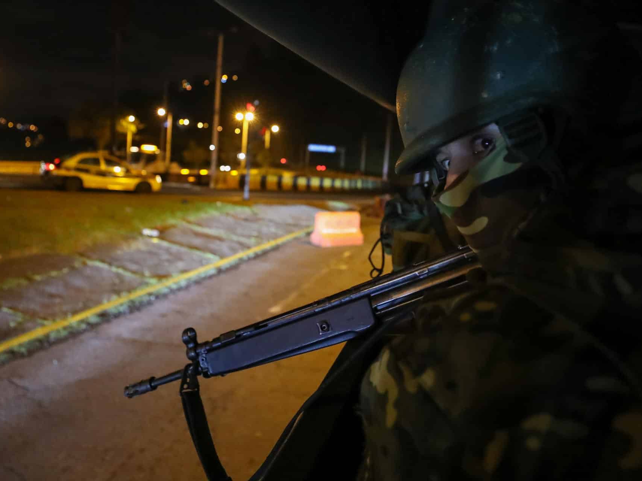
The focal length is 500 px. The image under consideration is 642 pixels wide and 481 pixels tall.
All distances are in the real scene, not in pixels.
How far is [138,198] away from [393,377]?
597 inches

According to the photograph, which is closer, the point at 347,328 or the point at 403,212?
the point at 347,328

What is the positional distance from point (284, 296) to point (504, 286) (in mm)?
6210

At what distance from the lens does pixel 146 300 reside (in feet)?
21.4

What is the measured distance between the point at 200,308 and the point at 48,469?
3.41m

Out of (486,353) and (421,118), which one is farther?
(421,118)

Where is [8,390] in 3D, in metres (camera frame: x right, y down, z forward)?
(-2.43, 1.17, 4.00)

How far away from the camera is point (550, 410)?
0.76m

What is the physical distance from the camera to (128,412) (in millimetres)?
3696

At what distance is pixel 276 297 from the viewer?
694 centimetres

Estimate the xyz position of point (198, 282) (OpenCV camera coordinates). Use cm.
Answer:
(-185, 64, 770)

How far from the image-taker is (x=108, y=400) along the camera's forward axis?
3873 millimetres

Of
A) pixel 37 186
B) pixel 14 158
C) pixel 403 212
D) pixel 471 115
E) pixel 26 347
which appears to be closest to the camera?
pixel 471 115

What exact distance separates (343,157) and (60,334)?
6546 cm

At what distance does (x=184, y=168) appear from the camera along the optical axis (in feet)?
144

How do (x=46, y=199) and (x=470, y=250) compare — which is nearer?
(x=470, y=250)

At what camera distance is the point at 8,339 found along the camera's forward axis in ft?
16.0

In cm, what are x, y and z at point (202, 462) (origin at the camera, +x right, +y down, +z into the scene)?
(-44, 83, 188)

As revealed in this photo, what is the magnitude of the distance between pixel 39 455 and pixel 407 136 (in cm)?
309

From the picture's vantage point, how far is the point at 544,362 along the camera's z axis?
30.7 inches

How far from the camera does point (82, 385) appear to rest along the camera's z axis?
162 inches

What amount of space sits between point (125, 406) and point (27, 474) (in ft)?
2.81

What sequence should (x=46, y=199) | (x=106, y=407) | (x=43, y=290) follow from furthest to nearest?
1. (x=46, y=199)
2. (x=43, y=290)
3. (x=106, y=407)
